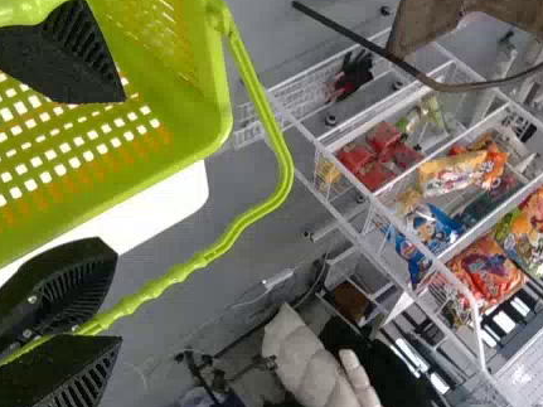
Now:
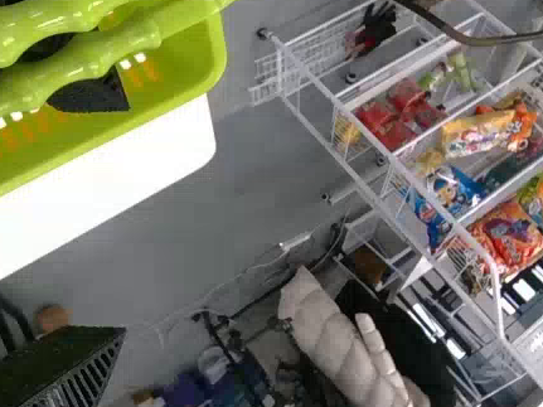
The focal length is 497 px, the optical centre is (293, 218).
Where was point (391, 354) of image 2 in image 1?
[375, 390]
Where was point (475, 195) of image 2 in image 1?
[453, 232]
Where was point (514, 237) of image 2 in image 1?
[491, 271]
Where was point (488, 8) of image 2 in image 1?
[458, 55]
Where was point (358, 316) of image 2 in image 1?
[342, 353]
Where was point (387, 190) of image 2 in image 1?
[368, 228]
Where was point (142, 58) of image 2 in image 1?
[157, 124]
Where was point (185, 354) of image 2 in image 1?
[168, 396]
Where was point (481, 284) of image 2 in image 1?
[462, 318]
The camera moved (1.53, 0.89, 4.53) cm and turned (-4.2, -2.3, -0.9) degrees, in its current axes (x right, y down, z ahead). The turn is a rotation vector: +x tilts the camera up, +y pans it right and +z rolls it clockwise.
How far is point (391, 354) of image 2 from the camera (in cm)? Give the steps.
Same point in image 1: (375, 390)
Lens distortion: small
Corrected for the turn = (375, 390) rotated by (4.2, 2.3, 0.9) degrees = (391, 353)
Parallax in y = 353 - 354 = -1 px, too small to triangulate
Depth ≈ 325.2 cm
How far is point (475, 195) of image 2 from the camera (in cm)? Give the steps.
Same point in image 1: (453, 232)
Lens distortion: small
Corrected for the turn = (453, 232) rotated by (4.2, 2.3, 0.9) degrees = (475, 198)
Parallax in y = 198 - 195 = 3 px, too small to triangulate
Depth ≈ 161.4 cm
